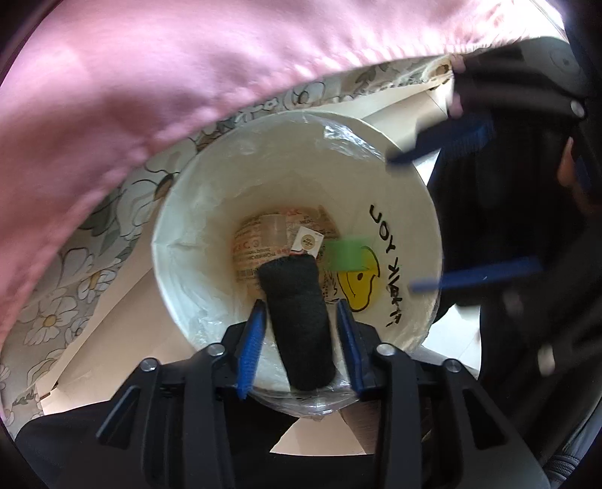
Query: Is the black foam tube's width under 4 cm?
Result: yep
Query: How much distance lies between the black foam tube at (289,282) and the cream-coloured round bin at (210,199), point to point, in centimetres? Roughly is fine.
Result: The black foam tube at (289,282) and the cream-coloured round bin at (210,199) are 17 cm apart.
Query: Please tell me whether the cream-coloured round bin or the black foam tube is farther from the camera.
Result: Between the cream-coloured round bin and the black foam tube, the greater distance from the camera belongs to the cream-coloured round bin.
